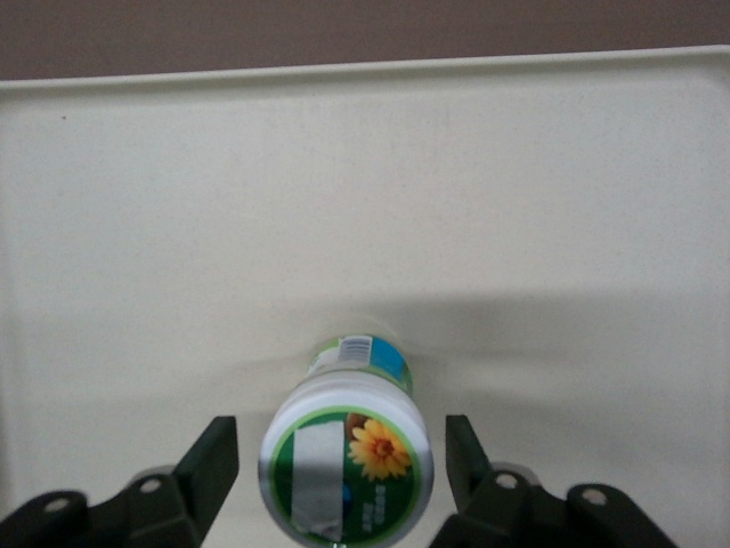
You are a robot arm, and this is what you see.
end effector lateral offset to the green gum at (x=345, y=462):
Right by 0.2 cm.
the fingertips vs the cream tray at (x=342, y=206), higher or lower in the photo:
Lower.
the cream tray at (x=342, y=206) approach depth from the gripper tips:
6.3 cm.
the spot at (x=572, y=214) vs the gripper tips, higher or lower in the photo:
Higher.
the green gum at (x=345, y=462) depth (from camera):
13.3 cm.
